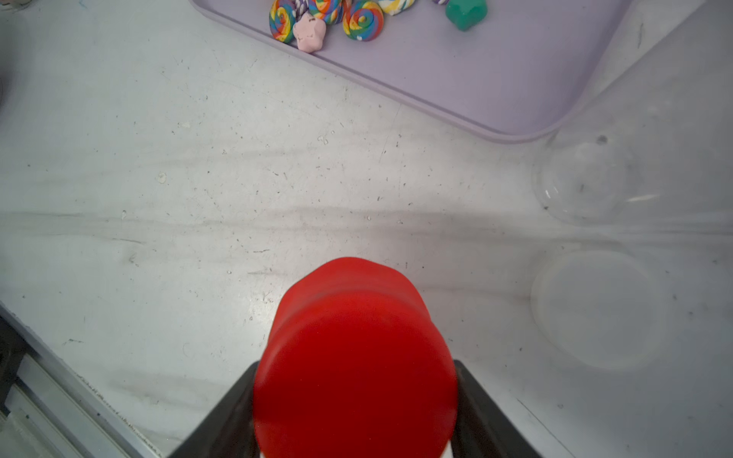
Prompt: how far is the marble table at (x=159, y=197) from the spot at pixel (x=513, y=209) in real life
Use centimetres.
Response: ~27.0 cm

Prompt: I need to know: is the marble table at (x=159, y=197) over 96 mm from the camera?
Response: Yep.

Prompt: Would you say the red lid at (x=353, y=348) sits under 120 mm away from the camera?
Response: Yep.

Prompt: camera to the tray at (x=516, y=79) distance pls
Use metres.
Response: 0.156 m from the camera.

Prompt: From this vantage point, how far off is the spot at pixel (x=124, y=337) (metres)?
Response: About 0.215 m from the camera.

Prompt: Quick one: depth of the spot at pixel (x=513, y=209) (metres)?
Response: Roughly 0.152 m.

